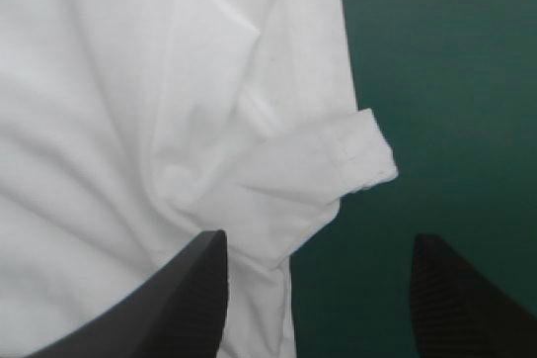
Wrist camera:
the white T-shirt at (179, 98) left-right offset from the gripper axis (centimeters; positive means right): -5.4
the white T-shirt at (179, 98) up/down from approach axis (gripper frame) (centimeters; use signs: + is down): -2.2
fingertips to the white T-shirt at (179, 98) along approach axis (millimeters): 78
